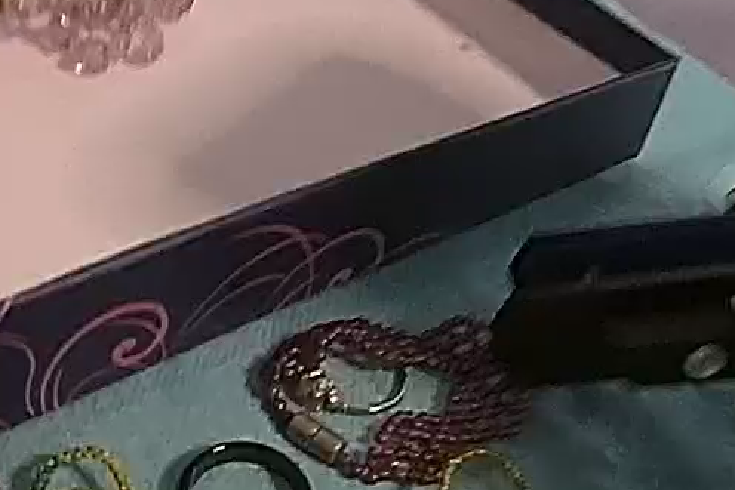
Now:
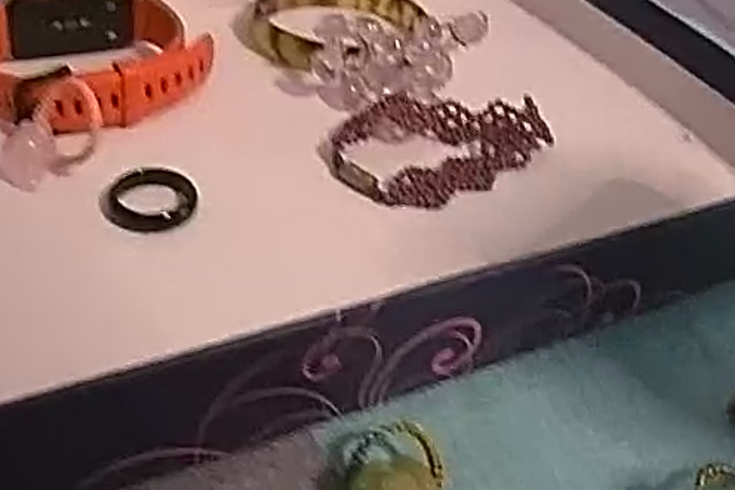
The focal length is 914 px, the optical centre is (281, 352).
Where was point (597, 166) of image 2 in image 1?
[355, 92]
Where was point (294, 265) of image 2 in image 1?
out of view
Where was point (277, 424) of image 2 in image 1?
out of view
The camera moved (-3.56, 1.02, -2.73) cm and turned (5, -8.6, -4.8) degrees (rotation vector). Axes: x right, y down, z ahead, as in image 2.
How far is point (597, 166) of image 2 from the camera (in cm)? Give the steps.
Same point in image 1: (355, 92)
Lens distortion: too large to triangulate
Depth: about 25.3 cm
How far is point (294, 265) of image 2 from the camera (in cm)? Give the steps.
Same point in image 1: out of view, so can't triangulate
Depth: about 21.0 cm
